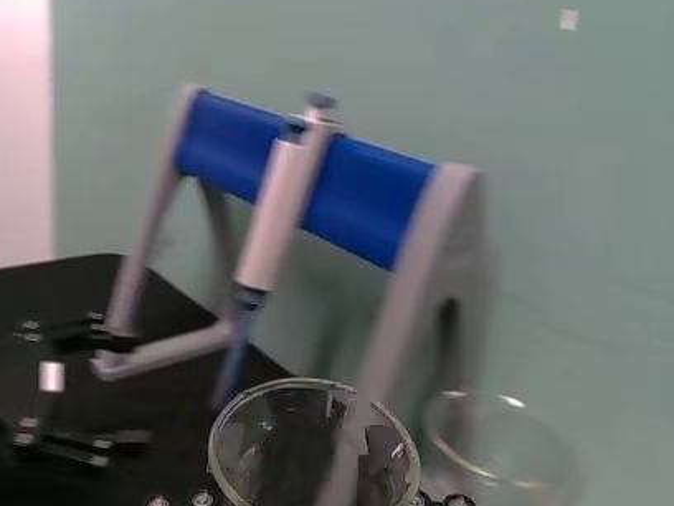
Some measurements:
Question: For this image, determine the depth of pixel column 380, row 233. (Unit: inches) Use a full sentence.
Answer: The distance between the lens and pixel column 380, row 233 is 16.1 inches.

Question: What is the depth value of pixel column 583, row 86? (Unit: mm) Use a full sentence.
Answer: Measured from the camera, pixel column 583, row 86 is 409 millimeters away.

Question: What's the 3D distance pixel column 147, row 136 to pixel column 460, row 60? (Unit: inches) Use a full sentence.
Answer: The vector from pixel column 147, row 136 to pixel column 460, row 60 has a length of 18.5 inches.

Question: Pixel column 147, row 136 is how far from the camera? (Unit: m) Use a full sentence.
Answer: Pixel column 147, row 136 appears at a camera distance of 0.805 meters.

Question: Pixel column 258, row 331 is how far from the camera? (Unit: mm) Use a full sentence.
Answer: The camera is separated from pixel column 258, row 331 by 692 millimeters.

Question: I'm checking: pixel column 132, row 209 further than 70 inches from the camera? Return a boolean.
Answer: false

